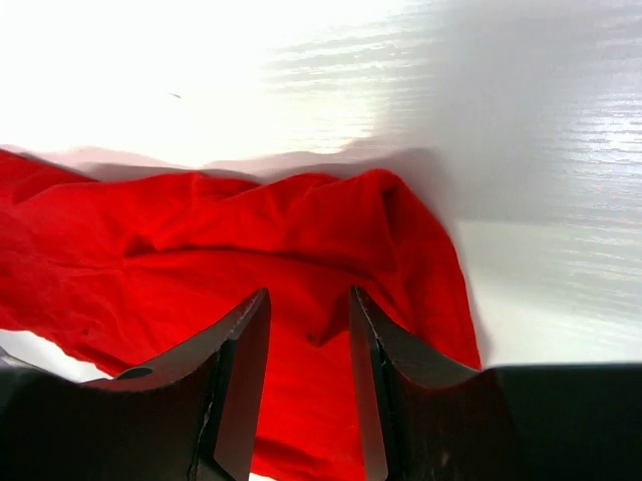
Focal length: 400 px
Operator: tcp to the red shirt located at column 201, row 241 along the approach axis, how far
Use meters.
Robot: 0.052 m in the pointing direction.
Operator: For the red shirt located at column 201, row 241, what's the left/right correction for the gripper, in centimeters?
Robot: 5.8 cm to the left, approximately.
